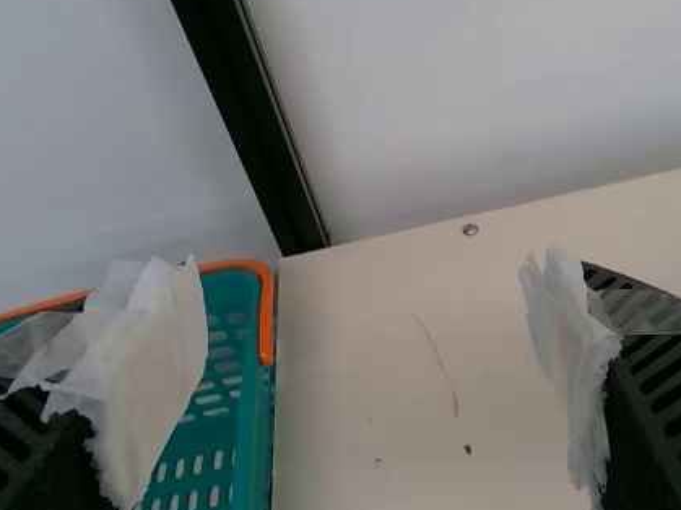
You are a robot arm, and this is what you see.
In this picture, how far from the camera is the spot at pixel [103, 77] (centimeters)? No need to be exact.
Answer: 53 cm.
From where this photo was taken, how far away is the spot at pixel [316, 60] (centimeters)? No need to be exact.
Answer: 52 cm.
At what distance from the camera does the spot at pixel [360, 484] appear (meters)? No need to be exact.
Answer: 0.40 m.
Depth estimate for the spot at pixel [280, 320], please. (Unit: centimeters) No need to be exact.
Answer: 53 cm.
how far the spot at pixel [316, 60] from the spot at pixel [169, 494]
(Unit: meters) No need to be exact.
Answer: 0.35 m.
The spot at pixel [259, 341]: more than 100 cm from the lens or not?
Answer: No.
